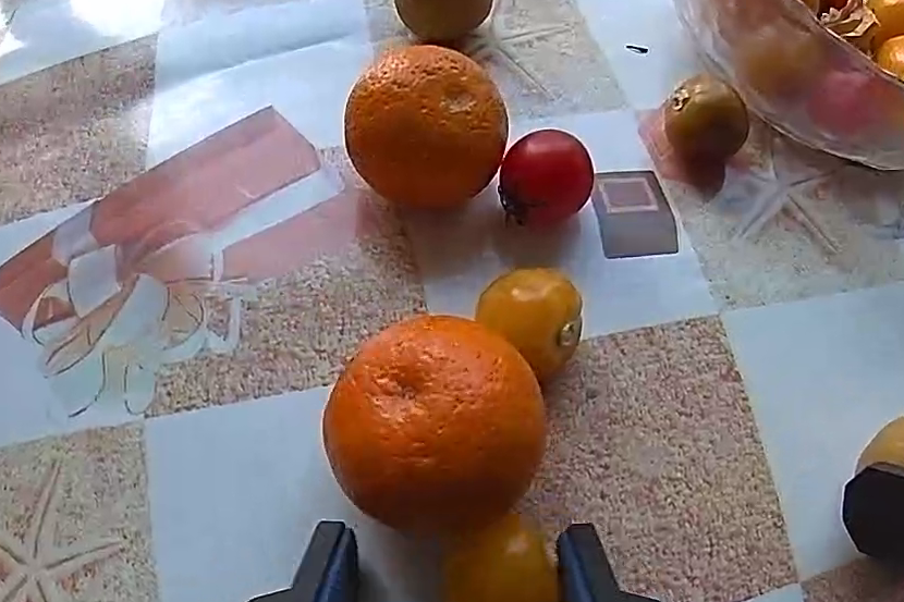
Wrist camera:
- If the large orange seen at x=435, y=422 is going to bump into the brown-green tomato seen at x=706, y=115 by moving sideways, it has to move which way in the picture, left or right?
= right
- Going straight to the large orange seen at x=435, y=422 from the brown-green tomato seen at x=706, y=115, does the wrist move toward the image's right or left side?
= left
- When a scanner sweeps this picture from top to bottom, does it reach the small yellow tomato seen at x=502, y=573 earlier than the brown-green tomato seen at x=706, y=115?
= no
